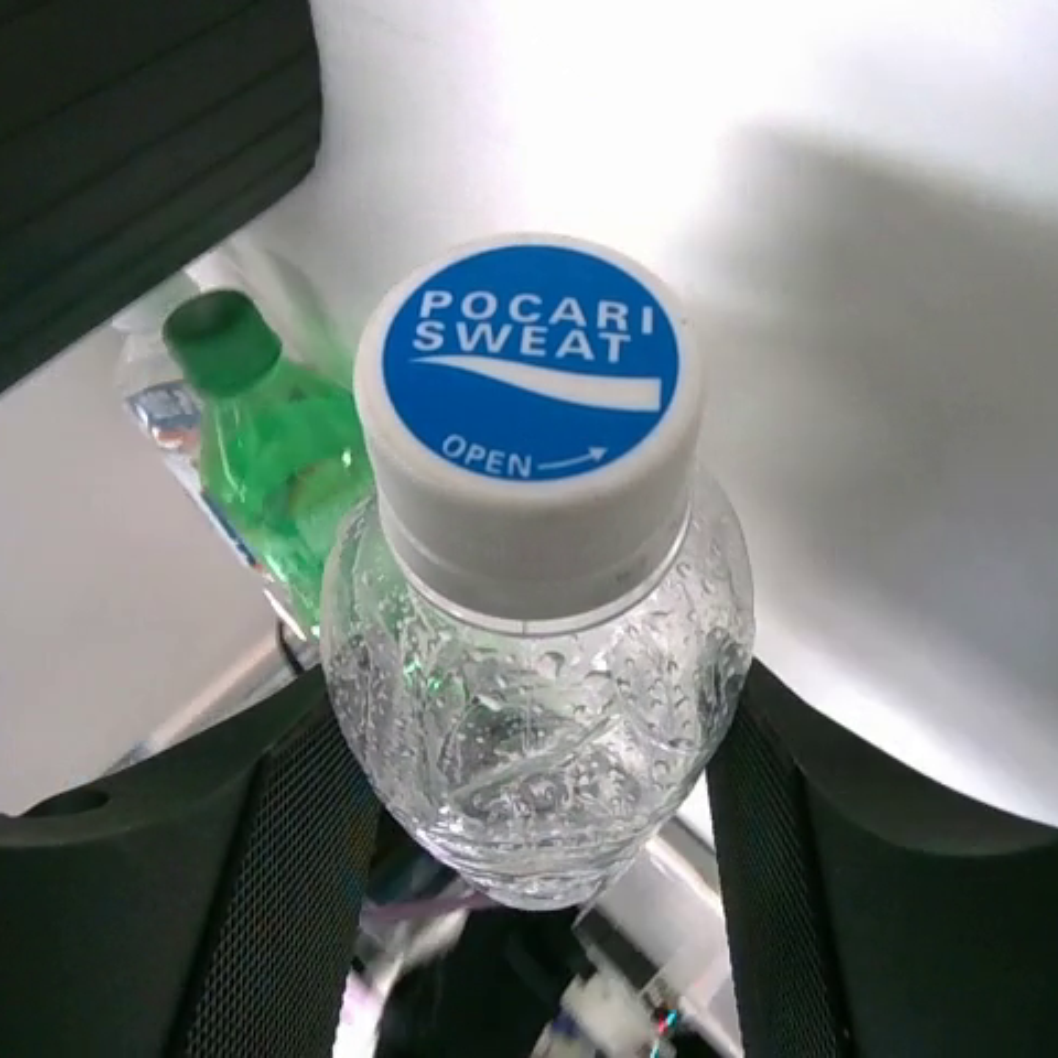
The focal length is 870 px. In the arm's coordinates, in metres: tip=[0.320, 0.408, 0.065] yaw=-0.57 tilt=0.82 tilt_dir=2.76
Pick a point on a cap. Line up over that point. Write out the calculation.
Cap: pixel (525, 395)
Where the gripper would land: (745, 476)
Offset right in the image ≈ 0.011 m, after correcting for the viewing angle (in raw pixels, the point is left of the landing spot)
Offset up in the image ≈ 0.081 m
Image right, in the arm's axes = (cos(yaw), sin(yaw)) = (cos(-0.57), sin(-0.57)) = (0.842, -0.540)
Image up, in the arm's axes = (-sin(yaw), cos(yaw)) = (0.540, 0.842)
Move = offset right · image right + offset up · image up = 0.011 · (0.842, -0.540) + 0.081 · (0.540, 0.842) = (0.053, 0.062) m
New position = tip + move = (0.320, 0.408) + (0.053, 0.062) = (0.373, 0.470) m
Distance to move = √(0.053² + 0.062²) = 0.082 m
Lined up already (within 0.02 m)? 0.082 ≥ 0.02, so no
